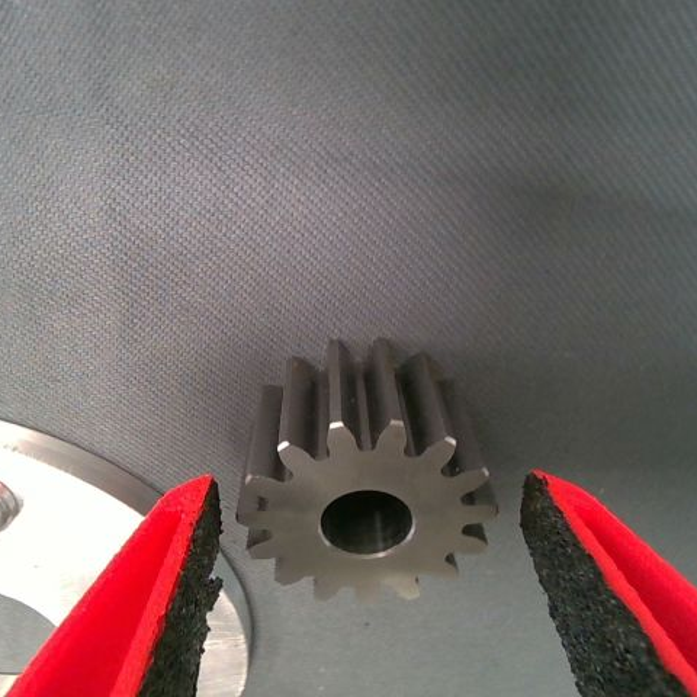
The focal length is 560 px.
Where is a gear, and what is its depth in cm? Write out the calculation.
Pixel: (410, 478)
Endpoints: (247, 469), (485, 469)
Size in the image = 485 − 247 = 238 px
True size ≈ 3.6 cm
Depth = focal length × true size / size in the image = 560 × 3.6 / 238 = 8.5 cm
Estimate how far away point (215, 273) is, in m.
0.097
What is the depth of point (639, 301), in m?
0.099
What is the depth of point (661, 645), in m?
0.060
